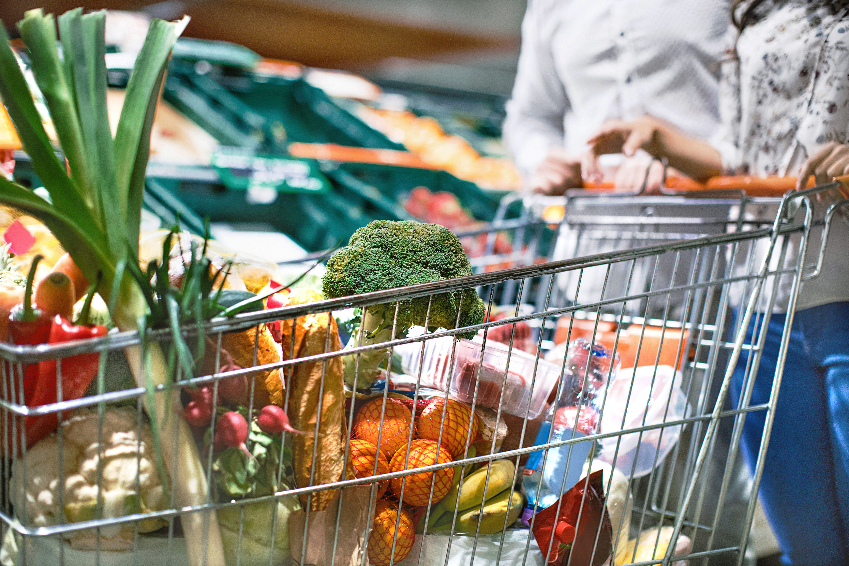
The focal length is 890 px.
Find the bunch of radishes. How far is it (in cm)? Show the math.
Position in the image: (232, 418)
Endpoints: (188, 401), (301, 433)
Apparent size = sqrt((301 - 188)**2 + (433 - 401)**2) = 117 px
Real size ~ 11.4 cm
Depth = focal length * real size / apparent size = 890 * 11.4 / 117 = 86.7 cm
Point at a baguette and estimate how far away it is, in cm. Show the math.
Position in the image: (314, 400)
Endpoints: (311, 291), (321, 510)
Apparent size = sqrt((321 - 311)**2 + (510 - 291)**2) = 219 px
Real size ~ 22.7 cm
Depth = focal length * real size / apparent size = 890 * 22.7 / 219 = 92.3 cm
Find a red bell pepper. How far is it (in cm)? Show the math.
Position in the image: (29, 331)
Endpoints: (27, 404), (32, 258)
Apparent size = sqrt((32 - 27)**2 + (404 - 258)**2) = 146 px
Real size ~ 13.5 cm
Depth = focal length * real size / apparent size = 890 * 13.5 / 146 = 82.3 cm
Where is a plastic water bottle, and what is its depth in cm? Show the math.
Position in the image: (570, 423)
Endpoints: (539, 507), (598, 344)
Apparent size = sqrt((598 - 539)**2 + (507 - 344)**2) = 173 px
Real size ~ 21.7 cm
Depth = focal length * real size / apparent size = 890 * 21.7 / 173 = 111.6 cm
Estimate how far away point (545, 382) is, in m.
1.07
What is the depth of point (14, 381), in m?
0.81
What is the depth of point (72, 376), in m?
0.84
